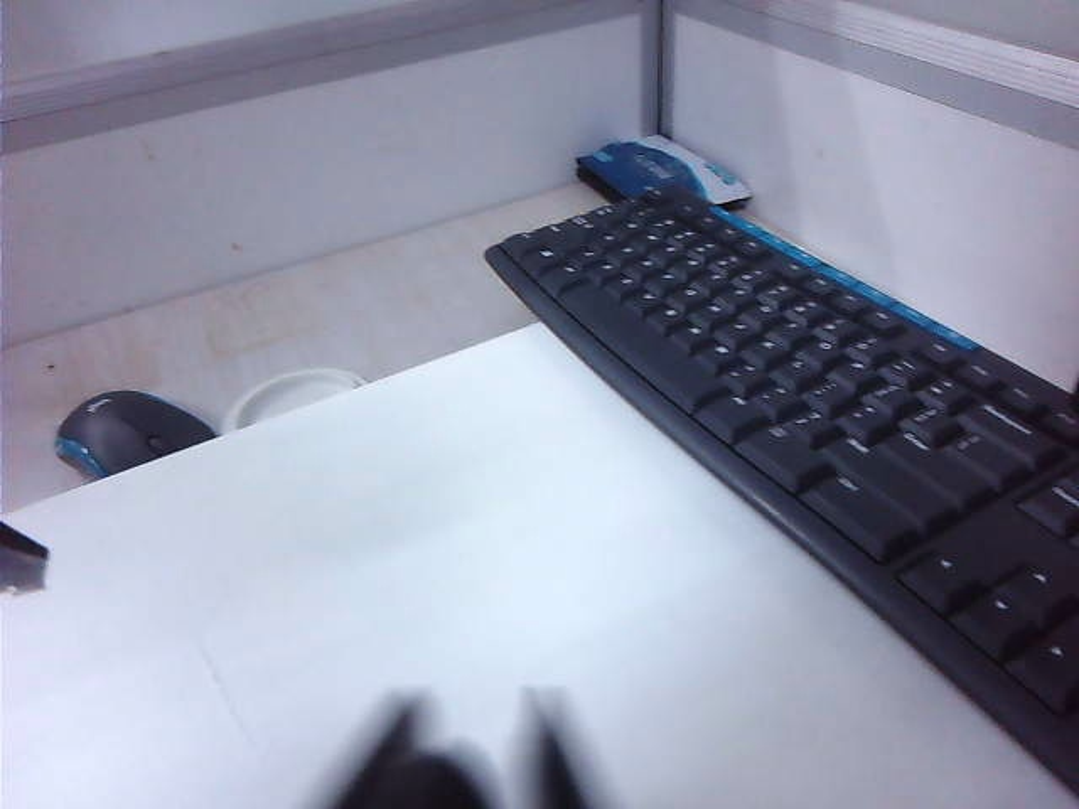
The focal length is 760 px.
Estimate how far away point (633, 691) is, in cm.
25.2
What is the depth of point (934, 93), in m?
0.433
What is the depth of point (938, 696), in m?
0.242
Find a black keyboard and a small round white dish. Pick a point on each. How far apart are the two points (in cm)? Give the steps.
Black keyboard: at (907, 454), depth ≈ 29.0 cm
Small round white dish: at (297, 388), depth ≈ 48.0 cm
Gap across the image ≈ 29.4 cm
Depth gap = 48.0 - 29.0 = 19.0 cm
Distance = √(gap across the image² + depth gap²) = √(29.4² + 19.0²) = 35.0 cm
